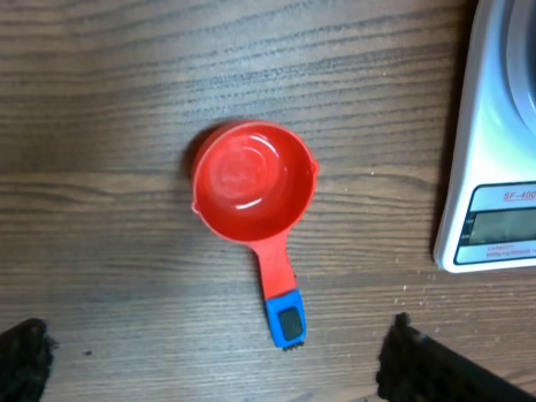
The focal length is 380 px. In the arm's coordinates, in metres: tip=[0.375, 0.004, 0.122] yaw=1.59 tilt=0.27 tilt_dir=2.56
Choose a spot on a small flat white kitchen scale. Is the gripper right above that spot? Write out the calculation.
Small flat white kitchen scale: at (519, 219)
Spot straight below the gripper: (186, 214)
Error right in the picture ≈ 0.208 m
Error up in the picture ≈ -0.005 m
Picture right, in the arm's axes = (cos(yaw), sin(yaw)) = (cos(1.59), sin(1.59)) = (-0.019, 1.000)
Picture up, in the arm's axes = (-sin(yaw), cos(yaw)) = (-1.000, -0.019)
Move = error right * picture right + error up * picture up = 0.208 * (-0.019, 1.000) + (-0.005) * (-1.000, -0.019) = (0.001, 0.208) m
Goal = tip + move = (0.375, 0.004) + (0.001, 0.208) = (0.376, 0.212) m
Distance to move = sqrt(0.001^2 + 0.208^2) = 0.208 m
Lined up (within 0.02 m)? 0.208 >= 0.02, so no
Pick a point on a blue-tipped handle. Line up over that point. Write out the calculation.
Blue-tipped handle: at (286, 318)
Spot straight below the gripper: (186, 214)
Error right in the picture ≈ 0.060 m
Error up in the picture ≈ -0.064 m
Picture right, in the arm's axes = (cos(yaw), sin(yaw)) = (cos(1.59), sin(1.59)) = (-0.019, 1.000)
Picture up, in the arm's axes = (-sin(yaw), cos(yaw)) = (-1.000, -0.019)
Move = error right * picture right + error up * picture up = 0.060 * (-0.019, 1.000) + (-0.064) * (-1.000, -0.019) = (0.063, 0.061) m
Goal = tip + move = (0.375, 0.004) + (0.063, 0.061) = (0.438, 0.065) m
Distance to move = sqrt(0.063^2 + 0.061^2) = 0.088 m
Already lined up (within 0.02 m)? 0.088 >= 0.02, so no
